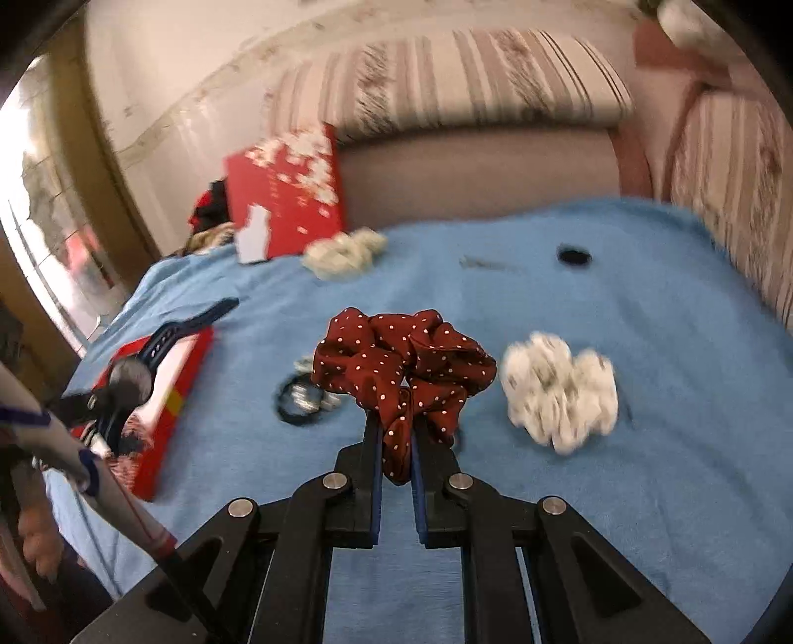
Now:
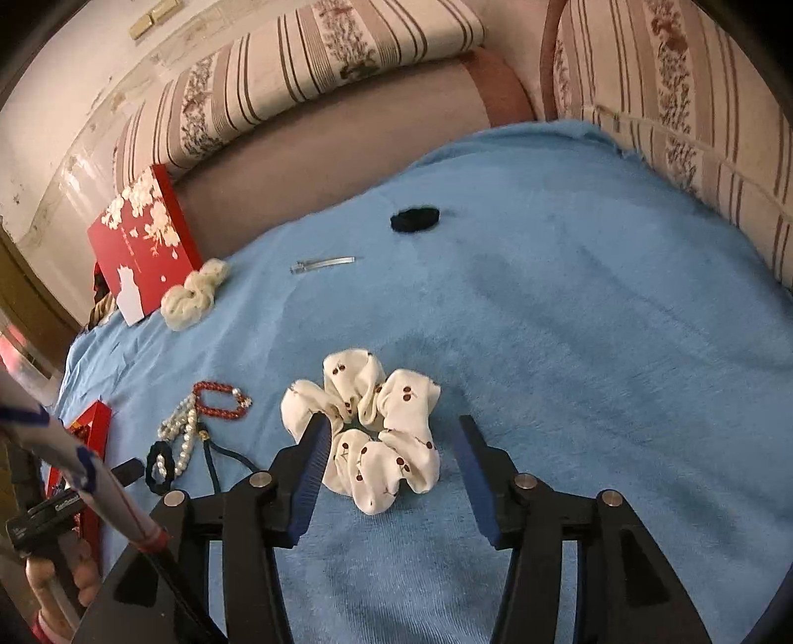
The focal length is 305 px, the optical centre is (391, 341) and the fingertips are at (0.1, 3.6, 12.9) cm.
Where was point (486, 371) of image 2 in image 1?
[635, 377]
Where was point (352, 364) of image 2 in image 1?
[557, 346]
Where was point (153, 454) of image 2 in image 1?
[287, 383]
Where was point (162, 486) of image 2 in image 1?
[298, 419]
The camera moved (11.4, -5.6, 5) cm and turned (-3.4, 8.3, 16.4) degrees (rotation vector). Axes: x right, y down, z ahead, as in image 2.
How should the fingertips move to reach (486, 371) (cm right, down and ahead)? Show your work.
Match in image 1: (635, 377)
Lens distortion: too large to triangulate
Depth ~ 17.5 cm
Right of the camera ~ 5.7 cm
Down from the camera ~ 1.8 cm
Offset = (right, down, depth) - fingertips = (5.7, 1.8, 17.5) - (0.1, 3.6, 12.9) = (5.6, -1.8, 4.6) cm
Between the fingers? no
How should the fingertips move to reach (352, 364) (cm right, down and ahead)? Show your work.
Match in image 1: (557, 346)
Lens distortion: too large to triangulate
Depth ~ 17.5 cm
Right of the camera = (x - centre x) * depth / focal length = (352 - 391) * 17.5 / 305 = -2.2 cm
Down from the camera = (y - centre y) * depth / focal length = (364 - 341) * 17.5 / 305 = 1.3 cm
Offset = (right, down, depth) - fingertips = (-2.2, 1.3, 17.5) - (0.1, 3.6, 12.9) = (-2.3, -2.3, 4.6) cm
Between the fingers? no
